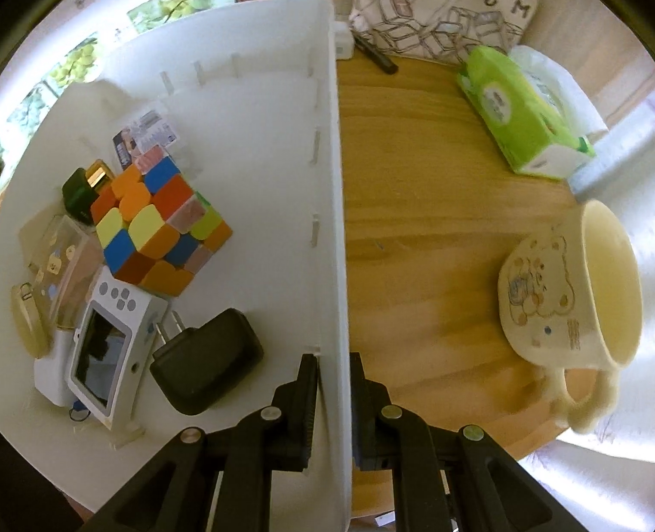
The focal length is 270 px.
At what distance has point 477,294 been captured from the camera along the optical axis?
0.356m

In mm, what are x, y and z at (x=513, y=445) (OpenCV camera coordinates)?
(308, 287, 281)

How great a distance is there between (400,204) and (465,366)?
261mm

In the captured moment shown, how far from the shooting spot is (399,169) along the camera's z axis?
0.413m

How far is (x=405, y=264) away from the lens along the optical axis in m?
0.365

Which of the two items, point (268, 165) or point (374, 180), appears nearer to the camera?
point (268, 165)

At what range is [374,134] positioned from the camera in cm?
43.3

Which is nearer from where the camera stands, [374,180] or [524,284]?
[524,284]

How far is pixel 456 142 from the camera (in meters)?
0.443

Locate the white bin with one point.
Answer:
(334, 204)

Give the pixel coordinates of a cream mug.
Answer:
(573,290)

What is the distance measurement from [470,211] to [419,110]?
0.246 metres

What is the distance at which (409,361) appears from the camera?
1.069ft

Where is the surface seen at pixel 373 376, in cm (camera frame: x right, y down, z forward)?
(5.9, 14.1, 31.9)

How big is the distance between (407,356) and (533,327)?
17.6cm

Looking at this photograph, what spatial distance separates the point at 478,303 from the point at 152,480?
41.5 cm

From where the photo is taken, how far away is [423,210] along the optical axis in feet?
1.285

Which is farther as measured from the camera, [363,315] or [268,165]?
[363,315]

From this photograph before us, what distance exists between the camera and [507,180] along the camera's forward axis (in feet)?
1.394
